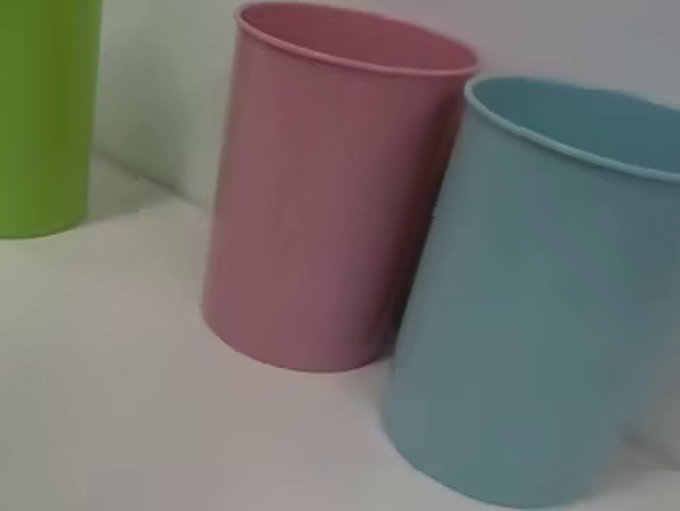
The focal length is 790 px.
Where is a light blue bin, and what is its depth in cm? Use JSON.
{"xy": [551, 271], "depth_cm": 40.8}
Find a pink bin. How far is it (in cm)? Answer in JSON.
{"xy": [335, 156], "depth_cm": 47.9}
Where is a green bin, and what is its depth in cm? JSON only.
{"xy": [0, 50], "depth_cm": 58.2}
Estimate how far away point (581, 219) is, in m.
0.388
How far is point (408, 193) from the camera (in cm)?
50.8
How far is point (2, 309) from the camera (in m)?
0.582
